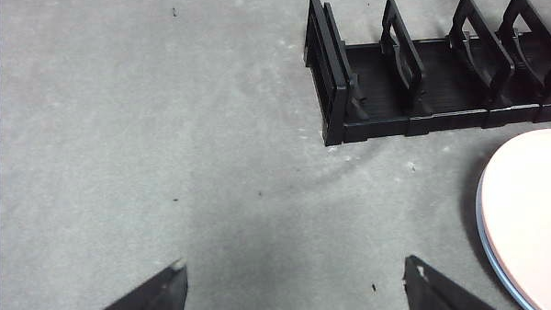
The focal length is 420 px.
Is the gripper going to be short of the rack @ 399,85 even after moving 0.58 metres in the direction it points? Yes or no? no
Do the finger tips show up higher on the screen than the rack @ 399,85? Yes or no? no
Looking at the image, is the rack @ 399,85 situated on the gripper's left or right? right
